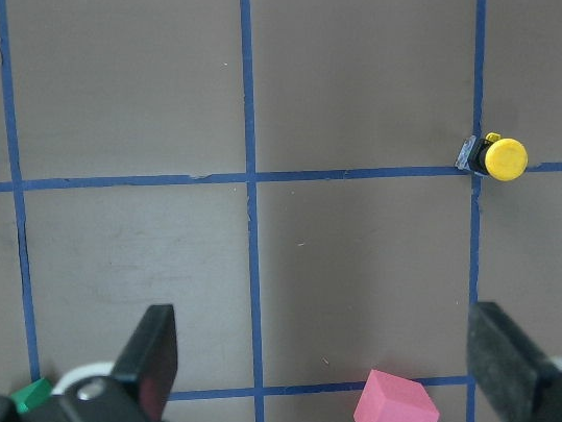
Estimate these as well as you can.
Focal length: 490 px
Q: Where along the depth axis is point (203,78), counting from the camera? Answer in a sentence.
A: It's roughly 49 cm from the lens.
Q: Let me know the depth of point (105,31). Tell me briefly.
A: Somewhere near 48 cm.
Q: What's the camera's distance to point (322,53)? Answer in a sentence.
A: I'd say 49 cm.
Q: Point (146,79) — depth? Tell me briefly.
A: 48 cm from the camera.
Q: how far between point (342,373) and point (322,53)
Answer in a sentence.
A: It comes to 34 cm.
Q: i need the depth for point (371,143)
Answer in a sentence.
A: The camera is 50 cm from point (371,143).
